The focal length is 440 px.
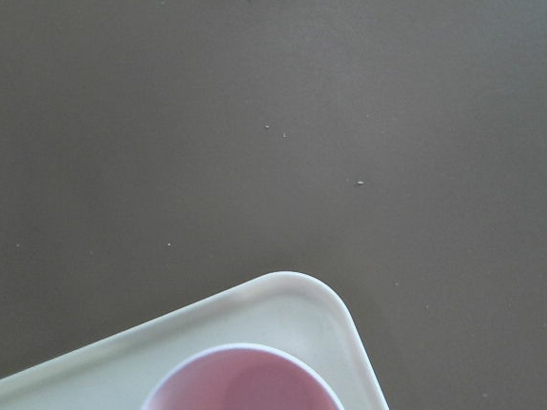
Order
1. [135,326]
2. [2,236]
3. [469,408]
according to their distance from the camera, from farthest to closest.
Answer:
[2,236], [135,326], [469,408]

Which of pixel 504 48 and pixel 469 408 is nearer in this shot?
pixel 469 408

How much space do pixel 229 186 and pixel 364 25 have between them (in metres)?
0.125

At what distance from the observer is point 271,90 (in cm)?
25.9

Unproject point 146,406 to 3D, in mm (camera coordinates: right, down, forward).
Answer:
(-54, 85, 186)

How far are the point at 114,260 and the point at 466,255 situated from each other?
0.191 metres

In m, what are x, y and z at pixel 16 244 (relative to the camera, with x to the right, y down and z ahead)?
(-0.149, 0.023, 0.255)

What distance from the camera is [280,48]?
265 mm

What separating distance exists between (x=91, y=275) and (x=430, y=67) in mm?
225

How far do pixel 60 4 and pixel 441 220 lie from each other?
272mm

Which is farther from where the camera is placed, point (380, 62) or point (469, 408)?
point (380, 62)

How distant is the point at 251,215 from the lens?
0.245 meters

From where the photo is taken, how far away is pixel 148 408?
0.187 metres

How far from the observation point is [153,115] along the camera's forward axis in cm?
26.4

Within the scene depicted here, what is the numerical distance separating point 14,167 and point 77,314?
0.098 metres

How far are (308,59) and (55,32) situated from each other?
163 millimetres

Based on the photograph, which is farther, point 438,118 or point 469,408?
point 438,118

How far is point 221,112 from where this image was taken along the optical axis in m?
0.260

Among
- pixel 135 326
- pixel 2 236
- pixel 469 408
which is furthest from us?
pixel 2 236

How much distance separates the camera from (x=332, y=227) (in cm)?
23.9

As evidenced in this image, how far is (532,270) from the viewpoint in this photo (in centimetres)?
22.4

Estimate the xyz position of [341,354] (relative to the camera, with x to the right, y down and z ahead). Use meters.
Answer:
(0.034, 0.076, 0.222)

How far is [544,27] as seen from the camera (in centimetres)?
25.0
